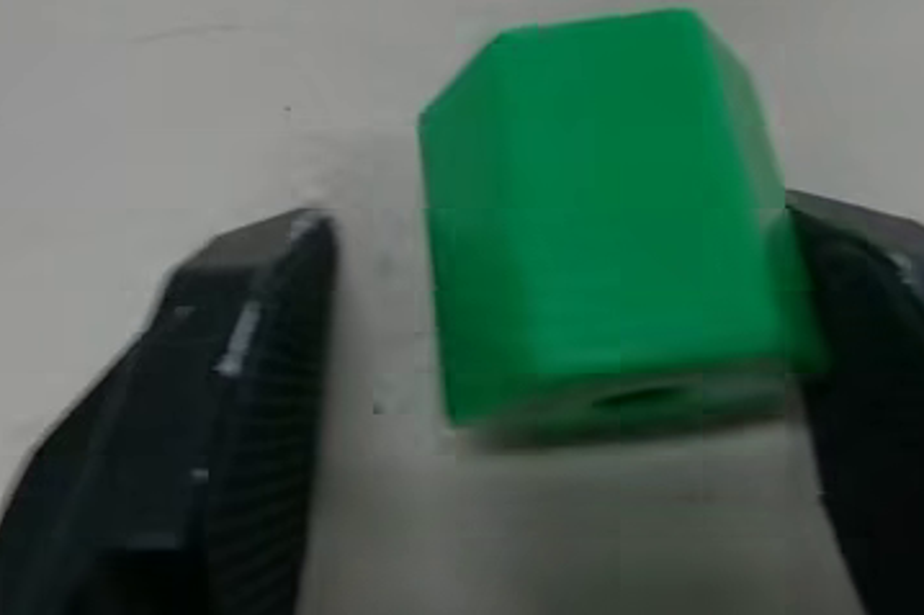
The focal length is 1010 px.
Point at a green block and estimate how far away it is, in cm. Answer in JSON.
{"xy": [608, 220], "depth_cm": 8.1}
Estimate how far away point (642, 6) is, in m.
0.117
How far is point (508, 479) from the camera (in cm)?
9.5
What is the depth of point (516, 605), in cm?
9.1
